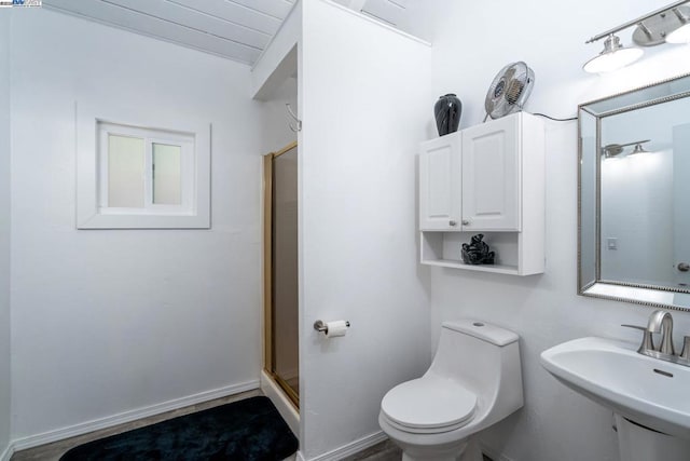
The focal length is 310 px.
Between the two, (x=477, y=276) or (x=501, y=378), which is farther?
(x=477, y=276)

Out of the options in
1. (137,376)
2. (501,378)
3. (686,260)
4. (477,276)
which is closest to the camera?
(686,260)

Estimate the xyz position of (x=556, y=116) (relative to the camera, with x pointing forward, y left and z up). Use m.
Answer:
(1.38, -0.95, 0.51)

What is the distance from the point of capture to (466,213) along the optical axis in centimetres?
156

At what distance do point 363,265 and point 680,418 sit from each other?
1259 millimetres

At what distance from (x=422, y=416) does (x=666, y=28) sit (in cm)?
165

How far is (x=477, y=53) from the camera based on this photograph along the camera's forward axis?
67.6 inches

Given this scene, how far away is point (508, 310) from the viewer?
158 cm

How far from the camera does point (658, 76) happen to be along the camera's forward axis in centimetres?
110

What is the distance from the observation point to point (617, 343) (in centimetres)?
117

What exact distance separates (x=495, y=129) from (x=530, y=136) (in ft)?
0.49

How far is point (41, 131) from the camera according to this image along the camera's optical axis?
182 centimetres

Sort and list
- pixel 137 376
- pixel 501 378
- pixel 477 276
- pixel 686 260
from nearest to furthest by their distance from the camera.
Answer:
pixel 686 260 → pixel 501 378 → pixel 477 276 → pixel 137 376

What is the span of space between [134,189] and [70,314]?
87cm

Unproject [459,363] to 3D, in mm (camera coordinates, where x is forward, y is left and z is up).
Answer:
(1585, -590, -681)

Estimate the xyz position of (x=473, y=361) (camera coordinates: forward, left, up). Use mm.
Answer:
(1525, -637, -645)

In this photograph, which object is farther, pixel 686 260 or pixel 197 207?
pixel 197 207

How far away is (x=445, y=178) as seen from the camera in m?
1.66

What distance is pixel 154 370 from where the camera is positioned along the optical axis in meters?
2.13

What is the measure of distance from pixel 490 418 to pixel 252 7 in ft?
8.42

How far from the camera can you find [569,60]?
52.2 inches

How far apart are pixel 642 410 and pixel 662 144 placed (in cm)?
92
